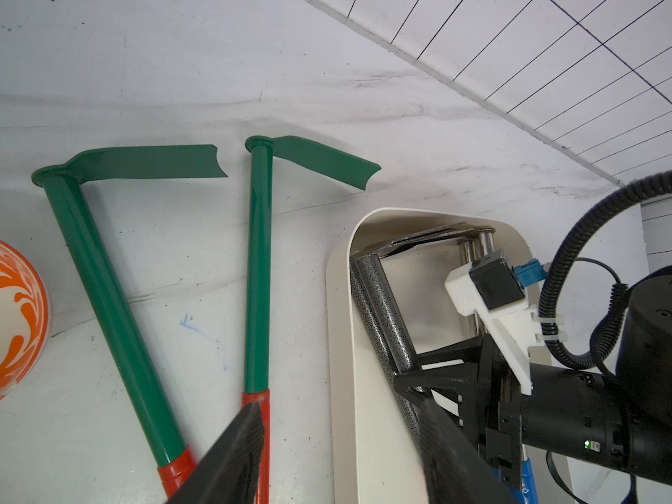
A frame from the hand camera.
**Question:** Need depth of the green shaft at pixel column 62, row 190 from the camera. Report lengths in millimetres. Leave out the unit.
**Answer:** 216

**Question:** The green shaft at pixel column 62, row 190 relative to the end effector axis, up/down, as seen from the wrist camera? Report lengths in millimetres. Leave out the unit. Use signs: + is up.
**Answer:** 31

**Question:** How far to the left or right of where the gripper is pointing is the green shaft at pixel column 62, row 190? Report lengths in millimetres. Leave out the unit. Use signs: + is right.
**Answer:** -204

